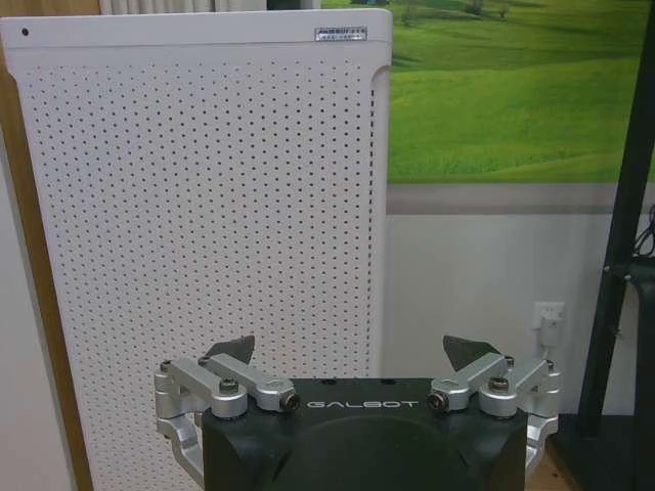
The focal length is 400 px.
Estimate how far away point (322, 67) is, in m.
0.547
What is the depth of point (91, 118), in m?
0.580
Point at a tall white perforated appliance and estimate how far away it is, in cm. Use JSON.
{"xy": [208, 147], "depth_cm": 58.4}
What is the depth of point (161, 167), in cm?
59.4
